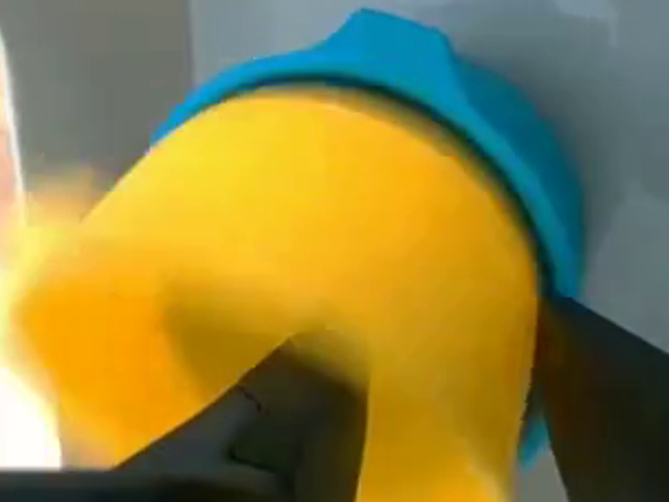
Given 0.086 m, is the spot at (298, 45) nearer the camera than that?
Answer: No.
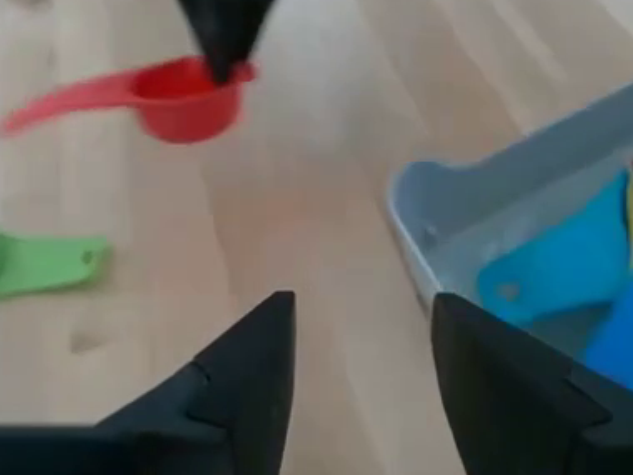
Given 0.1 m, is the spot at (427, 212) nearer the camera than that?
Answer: No.
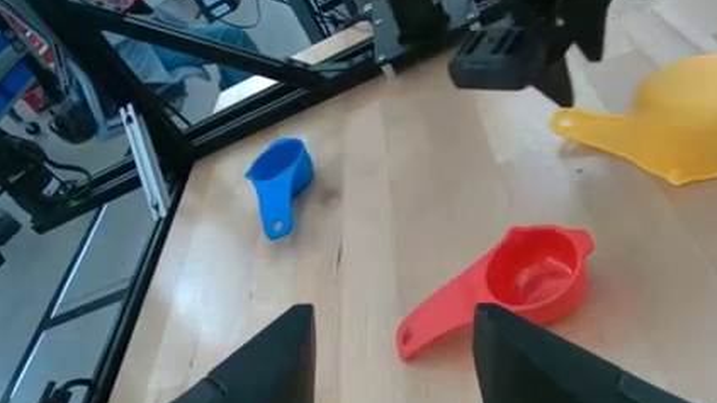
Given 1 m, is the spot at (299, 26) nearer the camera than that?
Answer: No.
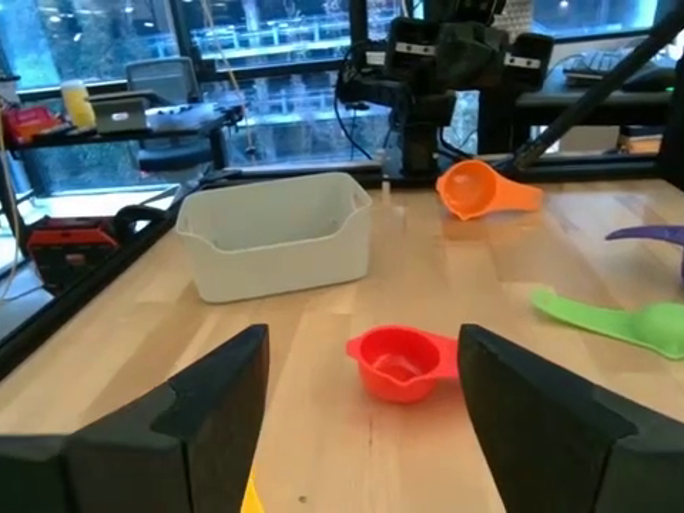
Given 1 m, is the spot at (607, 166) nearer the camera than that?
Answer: Yes.
